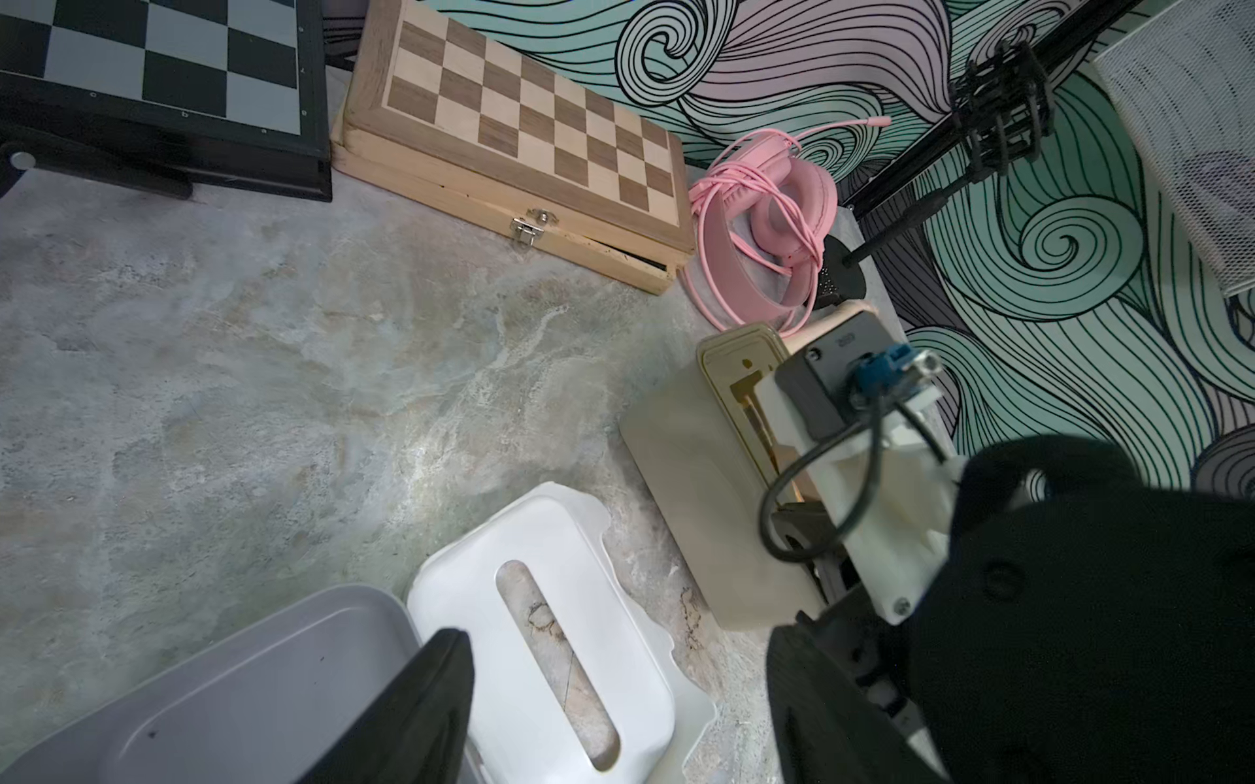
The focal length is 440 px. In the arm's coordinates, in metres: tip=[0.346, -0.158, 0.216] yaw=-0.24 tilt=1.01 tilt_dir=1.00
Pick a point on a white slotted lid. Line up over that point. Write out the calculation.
White slotted lid: at (476, 611)
Spot straight below the gripper: (458, 638)
Error right in the image ≈ 0.009 m
Error up in the image ≈ 0.014 m
Image right, in the arm's axes = (cos(yaw), sin(yaw)) = (cos(-0.24), sin(-0.24)) = (0.971, -0.238)
Image up, in the arm's axes = (-sin(yaw), cos(yaw)) = (0.238, 0.971)
Move = error right × image right + error up × image up = 0.009 × (0.971, -0.238) + 0.014 × (0.238, 0.971) = (0.012, 0.011) m
Target = tip + move = (0.346, -0.158) + (0.012, 0.011) = (0.358, -0.147) m
Distance to move = √(0.012² + 0.011²) = 0.016 m
Already lined up (within 0.02 m)? 0.016 < 0.02, so yes
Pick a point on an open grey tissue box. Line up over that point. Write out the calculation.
Open grey tissue box: at (237, 680)
Spot straight below the gripper: (458, 638)
Error right in the image ≈ -0.100 m
Error up in the image ≈ -0.016 m
Image right, in the arm's axes = (cos(yaw), sin(yaw)) = (cos(-0.24), sin(-0.24)) = (0.971, -0.238)
Image up, in the arm's axes = (-sin(yaw), cos(yaw)) = (0.238, 0.971)
Move = error right × image right + error up × image up = -0.100 × (0.971, -0.238) + (-0.016) × (0.238, 0.971) = (-0.101, 0.008) m
Target = tip + move = (0.346, -0.158) + (-0.101, 0.008) = (0.245, -0.150) m
Distance to move = √((-0.101)² + 0.008²) = 0.101 m
Already lined up (within 0.02 m)? 0.101 ≥ 0.02, so no
